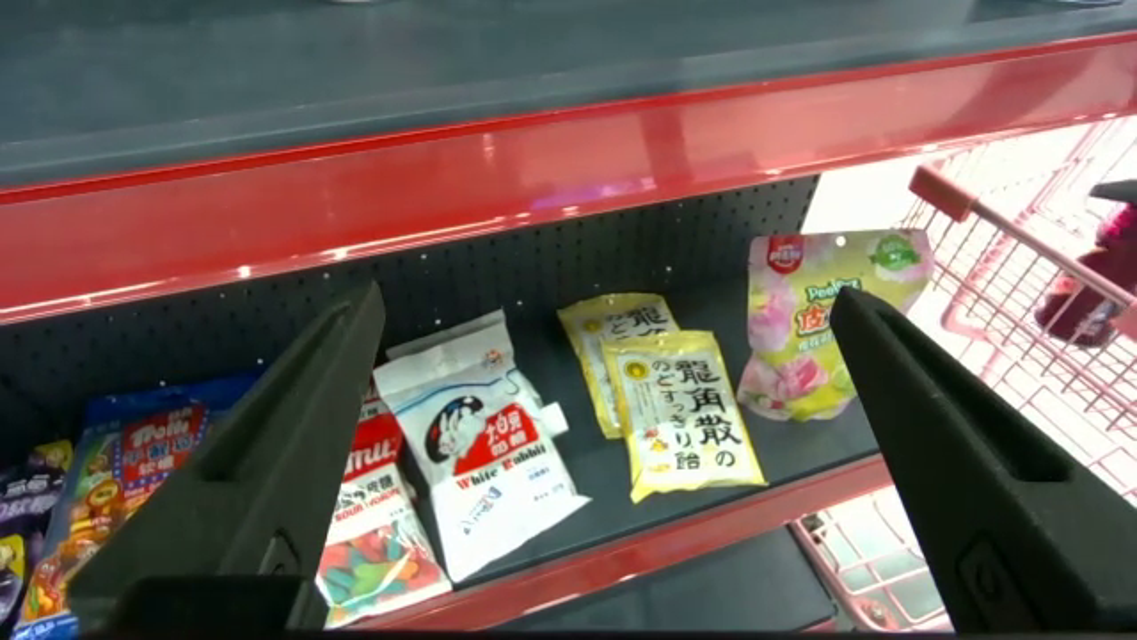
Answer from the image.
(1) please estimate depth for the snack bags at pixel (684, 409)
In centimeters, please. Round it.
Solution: Its depth is about 58 cm.
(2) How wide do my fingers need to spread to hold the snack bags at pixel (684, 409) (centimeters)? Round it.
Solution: Around 12 cm, I'd say.
